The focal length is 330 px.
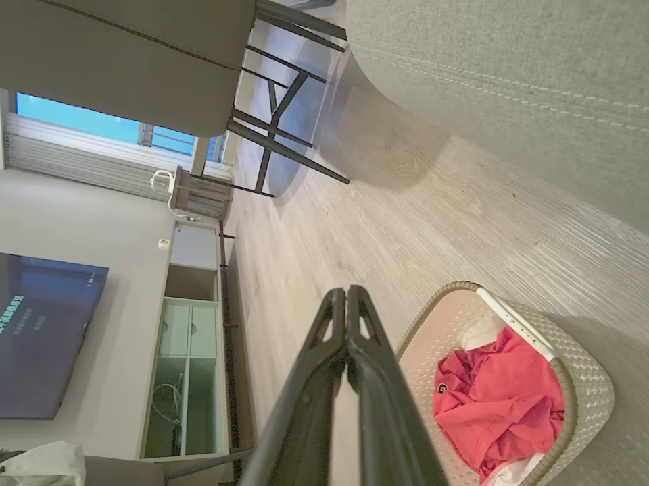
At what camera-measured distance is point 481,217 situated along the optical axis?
23.55 inches

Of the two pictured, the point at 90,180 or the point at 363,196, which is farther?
the point at 90,180

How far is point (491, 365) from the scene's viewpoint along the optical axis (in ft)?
1.511

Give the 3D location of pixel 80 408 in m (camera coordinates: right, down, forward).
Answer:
(-1.182, 0.805, 1.659)

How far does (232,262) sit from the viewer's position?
9.565 ft

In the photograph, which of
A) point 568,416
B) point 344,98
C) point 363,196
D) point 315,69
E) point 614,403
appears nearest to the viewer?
point 568,416

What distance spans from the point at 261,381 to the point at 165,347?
547mm

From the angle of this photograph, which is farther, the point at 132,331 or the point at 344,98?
the point at 132,331

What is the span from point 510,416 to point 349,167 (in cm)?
90.5

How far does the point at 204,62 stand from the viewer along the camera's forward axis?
0.848 meters

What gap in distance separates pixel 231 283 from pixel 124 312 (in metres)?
0.744

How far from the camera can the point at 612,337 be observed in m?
0.383

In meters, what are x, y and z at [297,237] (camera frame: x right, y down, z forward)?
(-0.117, -0.024, 1.512)

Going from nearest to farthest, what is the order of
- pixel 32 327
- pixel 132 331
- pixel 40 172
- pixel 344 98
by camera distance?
1. pixel 344 98
2. pixel 32 327
3. pixel 132 331
4. pixel 40 172

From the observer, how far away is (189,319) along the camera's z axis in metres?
1.989

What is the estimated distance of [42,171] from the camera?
3303 mm

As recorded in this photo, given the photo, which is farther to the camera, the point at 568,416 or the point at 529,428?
the point at 529,428

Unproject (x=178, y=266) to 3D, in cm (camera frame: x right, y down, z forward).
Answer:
(-102.5, 16.8, 242.0)

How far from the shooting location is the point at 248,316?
2095mm

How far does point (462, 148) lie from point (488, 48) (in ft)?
1.626

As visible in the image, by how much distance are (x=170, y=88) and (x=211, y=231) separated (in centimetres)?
211.2

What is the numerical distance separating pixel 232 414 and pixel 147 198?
260.0cm

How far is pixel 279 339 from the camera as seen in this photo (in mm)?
1509
